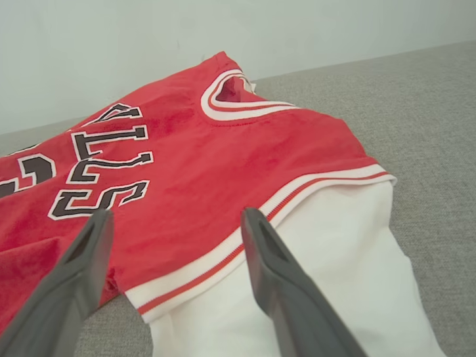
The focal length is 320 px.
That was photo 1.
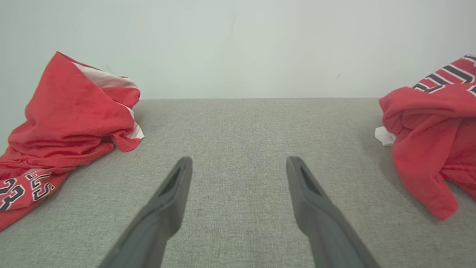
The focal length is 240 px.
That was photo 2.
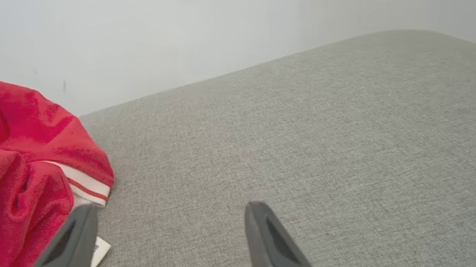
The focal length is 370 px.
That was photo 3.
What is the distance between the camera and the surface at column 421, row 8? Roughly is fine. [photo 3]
65 cm
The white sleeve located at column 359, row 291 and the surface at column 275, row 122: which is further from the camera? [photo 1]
the surface at column 275, row 122
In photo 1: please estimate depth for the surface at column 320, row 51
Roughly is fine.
57 cm
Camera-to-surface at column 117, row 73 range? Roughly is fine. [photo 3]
59 cm
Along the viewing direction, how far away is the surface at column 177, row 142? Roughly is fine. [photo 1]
27 cm
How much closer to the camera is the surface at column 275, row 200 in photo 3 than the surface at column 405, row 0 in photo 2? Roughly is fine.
31 cm
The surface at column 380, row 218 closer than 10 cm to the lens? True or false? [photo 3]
false
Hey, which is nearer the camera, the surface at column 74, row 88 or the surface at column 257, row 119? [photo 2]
the surface at column 74, row 88
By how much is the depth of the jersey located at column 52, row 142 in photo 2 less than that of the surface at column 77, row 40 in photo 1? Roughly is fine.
32 cm
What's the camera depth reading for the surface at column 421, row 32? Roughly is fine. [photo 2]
57 cm
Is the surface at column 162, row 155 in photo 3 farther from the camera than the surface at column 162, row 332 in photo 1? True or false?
true
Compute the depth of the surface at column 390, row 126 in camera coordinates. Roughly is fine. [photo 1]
26 cm
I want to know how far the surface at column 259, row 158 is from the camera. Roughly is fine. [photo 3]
27 cm
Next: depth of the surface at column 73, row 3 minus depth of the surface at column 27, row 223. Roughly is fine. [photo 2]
34 cm
